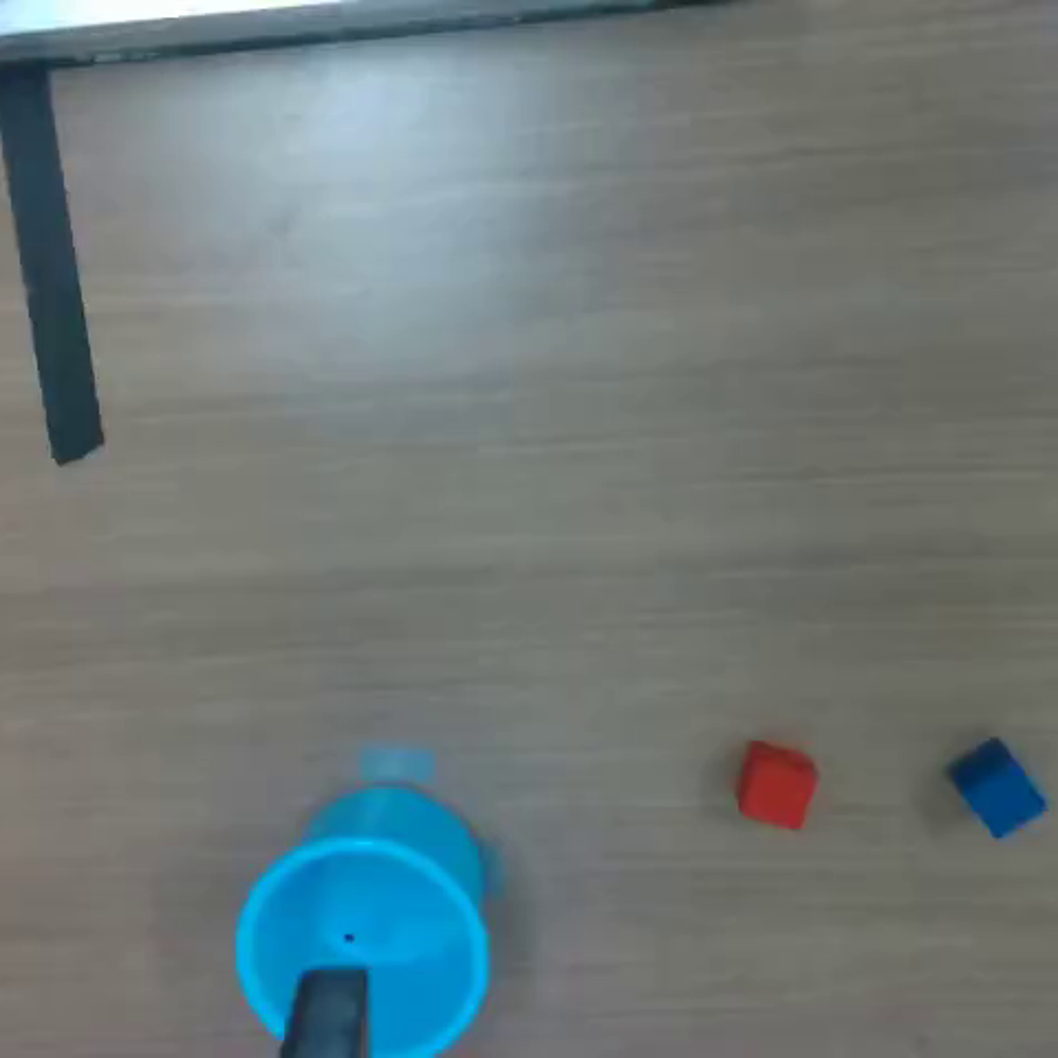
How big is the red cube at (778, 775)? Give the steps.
Real size ≈ 3.3 cm
Opposite edges: (764, 824), (787, 748)
Size in the image = sqrt((787 - 764)^2 + (824 - 748)^2) = 79 px
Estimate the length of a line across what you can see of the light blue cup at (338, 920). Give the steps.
Real size ≈ 9.5 cm
Opposite edges: (239, 920), (481, 920)
Size in the image = 481 - 239 = 242 px
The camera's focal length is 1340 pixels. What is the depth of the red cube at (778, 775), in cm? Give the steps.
Distance from the camera = focal length * real size / size in the image = 1340 * 3.3 / 79 = 56.0 cm
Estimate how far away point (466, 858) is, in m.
0.562
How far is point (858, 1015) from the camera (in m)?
0.595
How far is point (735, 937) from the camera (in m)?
0.592
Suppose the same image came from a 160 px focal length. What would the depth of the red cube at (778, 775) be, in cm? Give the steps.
Distance from the camera = focal length * real size / size in the image = 160 * 3.3 / 79 = 6.7 cm
